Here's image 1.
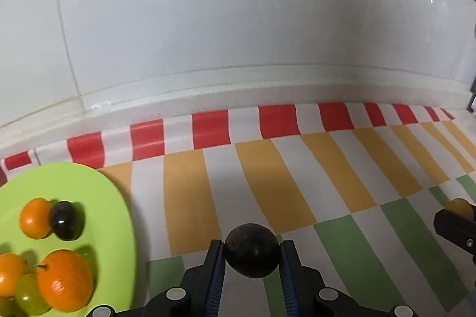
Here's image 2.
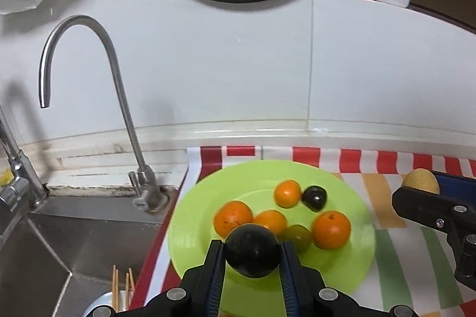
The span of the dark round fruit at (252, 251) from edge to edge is 2.8 centimetres.
